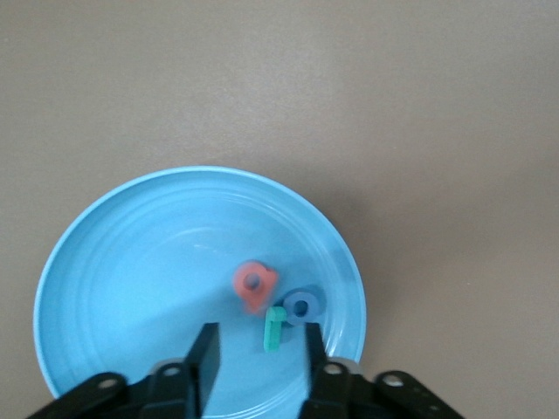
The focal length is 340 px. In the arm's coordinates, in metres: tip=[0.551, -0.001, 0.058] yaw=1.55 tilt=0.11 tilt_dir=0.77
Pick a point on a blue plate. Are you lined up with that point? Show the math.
Blue plate: at (138, 272)
Going straight down, the gripper lands at: (259, 294)
Offset right in the picture ≈ -0.076 m
Offset up in the picture ≈ 0.017 m
Picture right, in the arm's axes = (cos(yaw), sin(yaw)) = (cos(1.55), sin(1.55)) = (0.021, 1.000)
Picture up, in the arm's axes = (-sin(yaw), cos(yaw)) = (-1.000, 0.021)
Move = offset right × picture right + offset up × picture up = -0.076 × (0.021, 1.000) + 0.017 × (-1.000, 0.021) = (-0.019, -0.076) m
Goal = tip + move = (0.551, -0.001) + (-0.019, -0.076) = (0.532, -0.077) m
Distance to move = √((-0.019)² + (-0.076)²) = 0.078 m
Lined up (within 0.02 m)? 0.078 ≥ 0.02, so no
